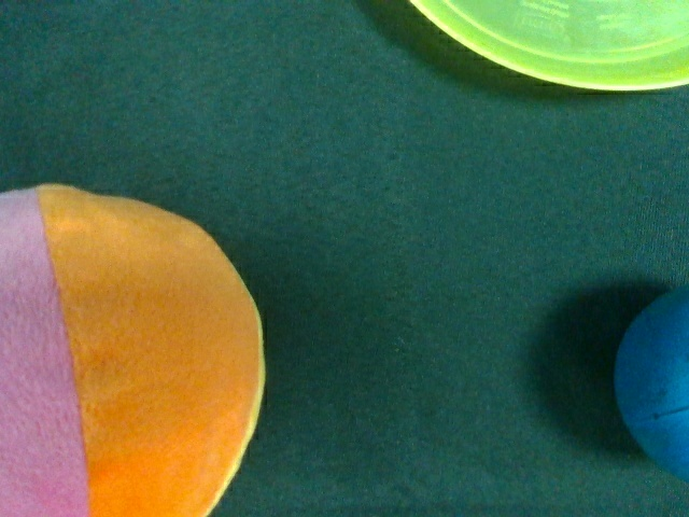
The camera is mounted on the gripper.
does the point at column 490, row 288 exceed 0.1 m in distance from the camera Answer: Yes
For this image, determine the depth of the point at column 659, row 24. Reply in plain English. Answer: 0.223 m.
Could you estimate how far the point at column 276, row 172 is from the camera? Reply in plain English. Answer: Looks like 0.229 m.
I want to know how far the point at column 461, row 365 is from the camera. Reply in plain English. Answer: The camera is 0.227 m from the point at column 461, row 365.
